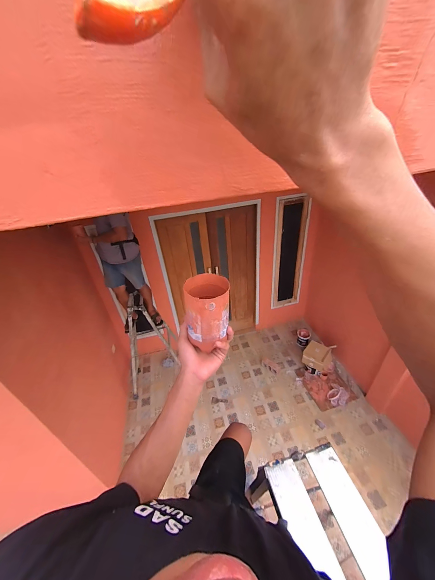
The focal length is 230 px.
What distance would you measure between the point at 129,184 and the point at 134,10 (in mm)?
149

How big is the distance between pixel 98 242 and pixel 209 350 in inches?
69.99

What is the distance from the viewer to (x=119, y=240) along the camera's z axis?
185.0cm

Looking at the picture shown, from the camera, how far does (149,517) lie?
0.261 m

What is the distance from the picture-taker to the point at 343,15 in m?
0.090

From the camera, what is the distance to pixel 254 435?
2.434 metres

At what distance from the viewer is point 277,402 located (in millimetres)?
2597

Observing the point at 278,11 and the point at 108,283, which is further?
the point at 108,283

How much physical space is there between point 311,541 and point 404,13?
83.3cm

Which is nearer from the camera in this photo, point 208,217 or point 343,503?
point 343,503

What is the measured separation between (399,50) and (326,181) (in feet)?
0.587

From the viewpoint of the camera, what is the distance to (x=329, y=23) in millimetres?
90

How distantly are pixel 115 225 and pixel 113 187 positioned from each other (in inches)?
68.62

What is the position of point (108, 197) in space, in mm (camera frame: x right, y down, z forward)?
(-100, -84, 211)

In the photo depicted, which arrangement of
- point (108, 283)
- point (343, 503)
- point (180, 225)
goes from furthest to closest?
point (180, 225) > point (108, 283) > point (343, 503)

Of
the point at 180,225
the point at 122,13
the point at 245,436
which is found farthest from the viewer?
the point at 180,225

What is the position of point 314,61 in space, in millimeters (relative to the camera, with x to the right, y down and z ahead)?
(42, -97, 98)

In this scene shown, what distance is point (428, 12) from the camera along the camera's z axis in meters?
0.186

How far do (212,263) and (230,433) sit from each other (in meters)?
2.320

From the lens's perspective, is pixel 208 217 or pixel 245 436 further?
pixel 208 217

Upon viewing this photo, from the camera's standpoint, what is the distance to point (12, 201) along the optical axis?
19.9cm

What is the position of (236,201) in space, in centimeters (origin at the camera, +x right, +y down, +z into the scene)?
(20.5, -98.0, 253.6)

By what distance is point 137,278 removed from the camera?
84.26 inches
